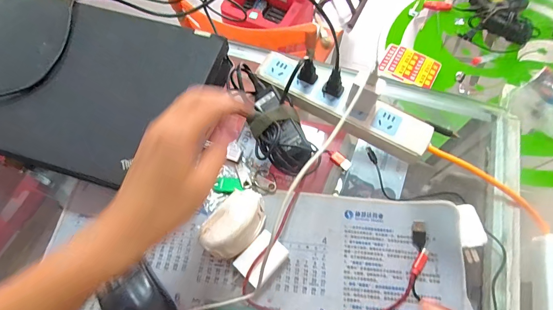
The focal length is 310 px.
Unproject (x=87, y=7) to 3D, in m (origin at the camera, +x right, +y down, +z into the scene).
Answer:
(-0.261, -0.204, 0.422)

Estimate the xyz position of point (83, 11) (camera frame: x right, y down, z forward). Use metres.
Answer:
(-0.265, -0.198, 0.419)

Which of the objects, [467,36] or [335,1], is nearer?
[467,36]

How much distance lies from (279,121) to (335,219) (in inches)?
5.52

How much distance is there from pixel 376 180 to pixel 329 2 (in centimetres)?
147.5

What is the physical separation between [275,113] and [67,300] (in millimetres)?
275

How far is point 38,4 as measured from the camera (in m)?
0.42

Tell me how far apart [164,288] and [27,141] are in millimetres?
276

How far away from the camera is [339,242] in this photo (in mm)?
364

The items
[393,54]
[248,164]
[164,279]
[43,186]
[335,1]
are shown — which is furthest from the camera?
[335,1]

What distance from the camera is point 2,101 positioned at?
0.37 meters

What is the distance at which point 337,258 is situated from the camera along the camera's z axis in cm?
35.6

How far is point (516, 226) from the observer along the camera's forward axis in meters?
0.38

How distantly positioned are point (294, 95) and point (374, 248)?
224 mm

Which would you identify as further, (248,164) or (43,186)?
(43,186)

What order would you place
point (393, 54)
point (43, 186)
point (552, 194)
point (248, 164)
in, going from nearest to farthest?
1. point (248, 164)
2. point (43, 186)
3. point (393, 54)
4. point (552, 194)

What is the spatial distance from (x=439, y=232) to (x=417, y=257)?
0.127 feet

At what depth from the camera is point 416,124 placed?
39.6 cm

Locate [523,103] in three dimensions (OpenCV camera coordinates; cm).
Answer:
(57.5, -11.9, 71.0)

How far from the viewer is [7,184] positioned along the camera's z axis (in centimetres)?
50.0

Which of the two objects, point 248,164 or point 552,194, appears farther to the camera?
point 552,194

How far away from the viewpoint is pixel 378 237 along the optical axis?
1.201 feet

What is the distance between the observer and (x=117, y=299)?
1.005 feet
